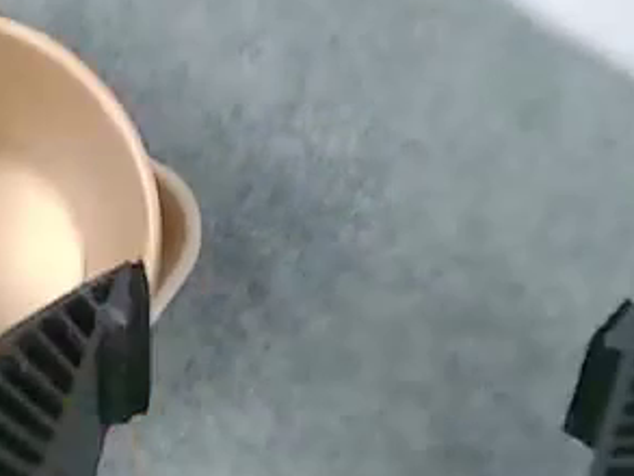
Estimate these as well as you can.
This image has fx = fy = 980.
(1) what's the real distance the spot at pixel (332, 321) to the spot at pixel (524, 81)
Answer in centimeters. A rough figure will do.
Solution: roughly 15 cm
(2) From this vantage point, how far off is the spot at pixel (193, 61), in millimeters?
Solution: It's about 399 mm away.
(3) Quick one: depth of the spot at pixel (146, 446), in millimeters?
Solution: It's roughly 352 mm from the lens.
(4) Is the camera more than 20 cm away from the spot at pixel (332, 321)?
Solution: Yes
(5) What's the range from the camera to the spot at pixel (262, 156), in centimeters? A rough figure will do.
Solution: Roughly 40 cm.
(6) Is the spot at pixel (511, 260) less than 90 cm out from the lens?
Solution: Yes
